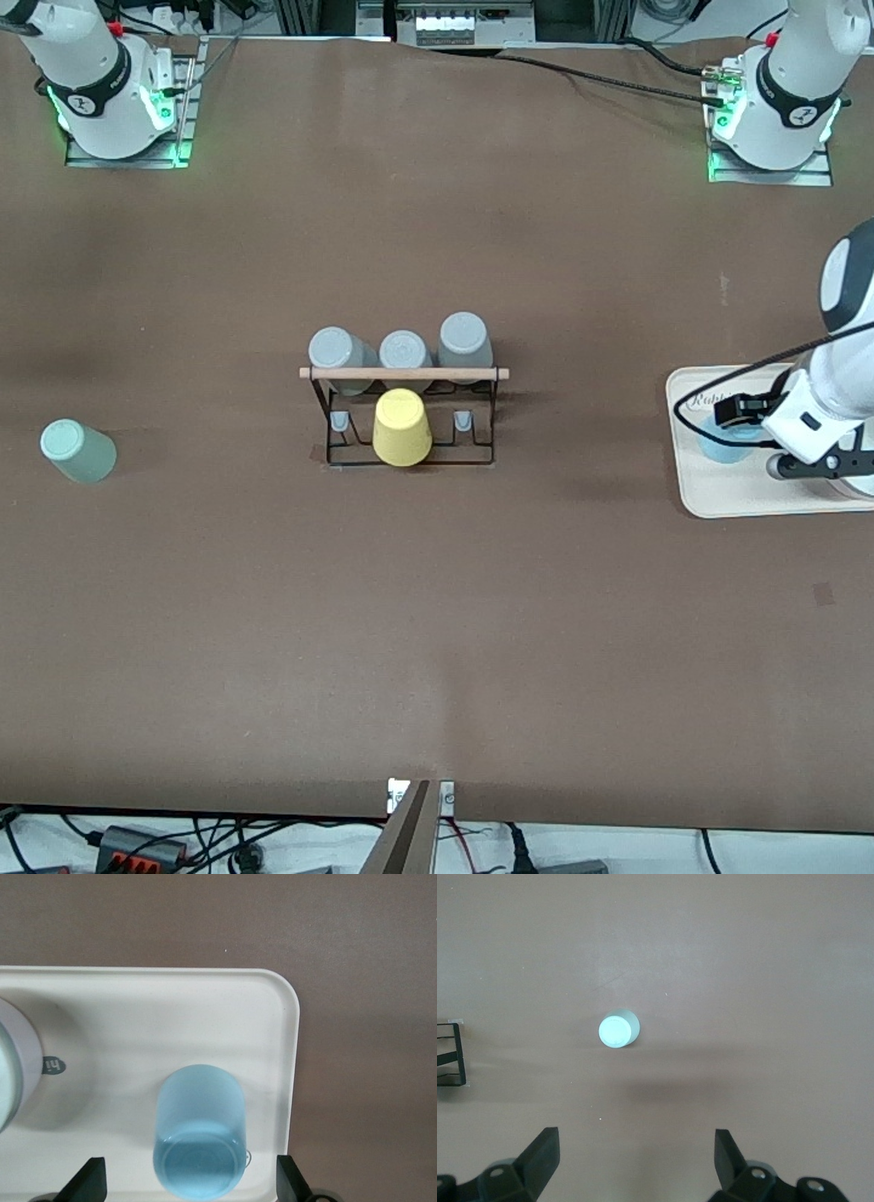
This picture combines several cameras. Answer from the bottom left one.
**Question:** in gripper-cam coordinates, is the blue cup at (200, 1132) an up move or a down move?
**Answer:** Up

**Question:** What's the sideways correction so the jaws line up with the blue cup at (200, 1132), in millimeters?
**Answer:** Right: 4 millimetres

**Question:** Depth reading at the blue cup at (200, 1132), in millimeters?
**Answer:** 162 millimetres

